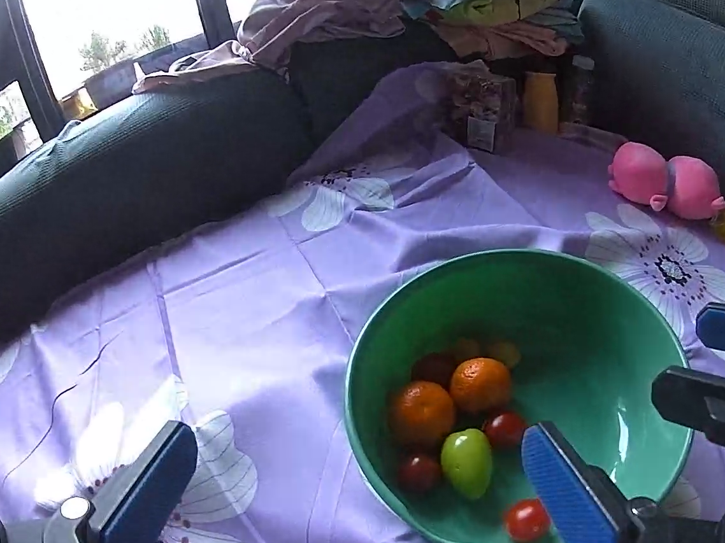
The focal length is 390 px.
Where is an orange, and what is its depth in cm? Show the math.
Pixel: (481, 381)
Edge pixels: (474, 359), (486, 410)
Size in pixels = sqrt((486 - 474)**2 + (410 - 359)**2) = 52 px
True size ~ 3.4 cm
Distance from the camera = focal length * true size / size in pixels = 390 * 3.4 / 52 = 25.5 cm
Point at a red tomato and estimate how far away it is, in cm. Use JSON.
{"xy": [527, 522], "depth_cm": 18.3}
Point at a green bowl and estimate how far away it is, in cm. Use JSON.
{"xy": [594, 344], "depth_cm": 25.2}
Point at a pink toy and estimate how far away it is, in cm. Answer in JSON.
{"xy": [683, 186], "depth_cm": 37.3}
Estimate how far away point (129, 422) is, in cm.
27.9
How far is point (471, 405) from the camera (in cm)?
24.1
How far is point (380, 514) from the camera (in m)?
0.196
